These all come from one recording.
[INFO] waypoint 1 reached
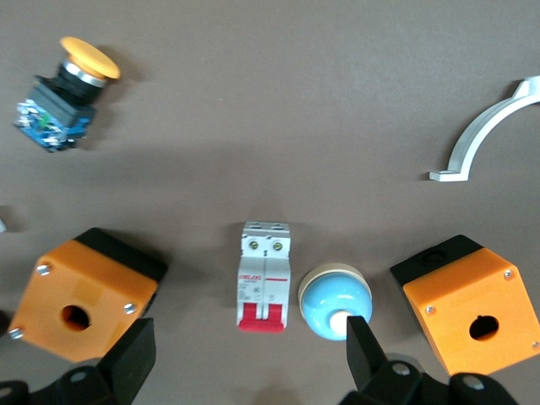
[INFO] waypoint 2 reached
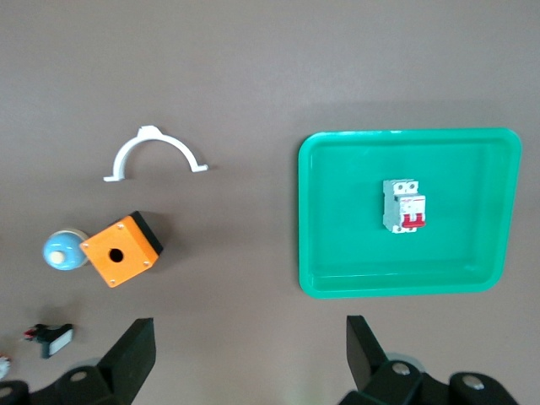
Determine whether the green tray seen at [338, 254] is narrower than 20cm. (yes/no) no
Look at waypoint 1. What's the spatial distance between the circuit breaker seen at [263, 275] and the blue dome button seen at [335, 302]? 7.2cm
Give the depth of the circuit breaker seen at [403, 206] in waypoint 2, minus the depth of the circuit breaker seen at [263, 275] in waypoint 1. 23.1cm
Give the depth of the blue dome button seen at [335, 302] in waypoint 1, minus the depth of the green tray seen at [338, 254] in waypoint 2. -28.0cm
